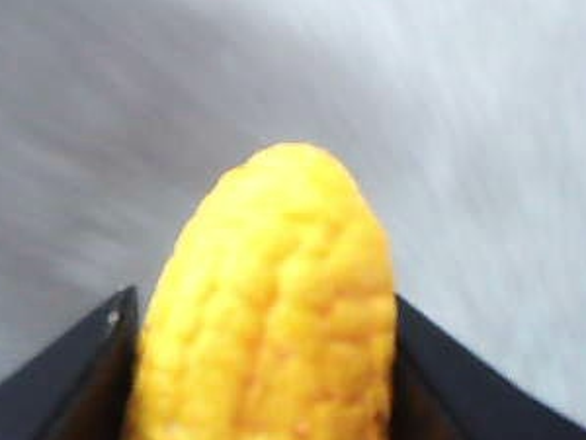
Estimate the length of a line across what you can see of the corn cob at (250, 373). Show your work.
Physical size ~ 3.0 cm
Edge pixels: (136, 372), (392, 375)
Apparent size = sqrt((392 - 136)**2 + (375 - 372)**2) = 256 px
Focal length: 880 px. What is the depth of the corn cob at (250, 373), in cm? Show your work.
Depth = focal length * physical size / apparent size = 880 * 3.0 / 256 = 10.3 cm
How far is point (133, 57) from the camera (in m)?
0.242
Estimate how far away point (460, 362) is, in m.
0.104
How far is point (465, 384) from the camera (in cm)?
9.8
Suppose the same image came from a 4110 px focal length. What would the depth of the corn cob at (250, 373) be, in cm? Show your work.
Depth = focal length * physical size / apparent size = 4110 * 3.0 / 256 = 48.2 cm
